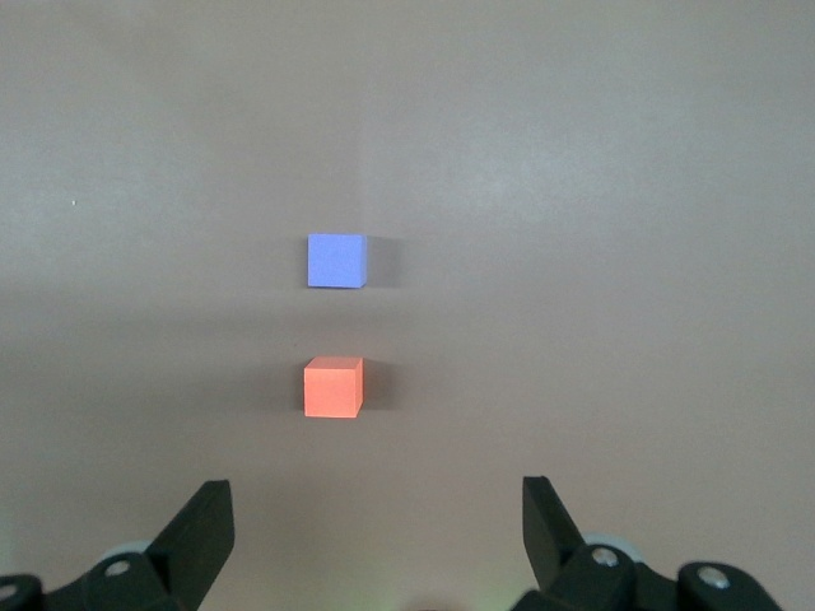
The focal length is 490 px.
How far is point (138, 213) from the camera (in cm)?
62.5
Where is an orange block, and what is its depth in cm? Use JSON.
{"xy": [333, 378], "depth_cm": 58.3}
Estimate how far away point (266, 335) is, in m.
0.642
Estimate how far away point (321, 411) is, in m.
0.589
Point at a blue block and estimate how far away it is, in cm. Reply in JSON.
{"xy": [338, 257], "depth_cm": 56.0}
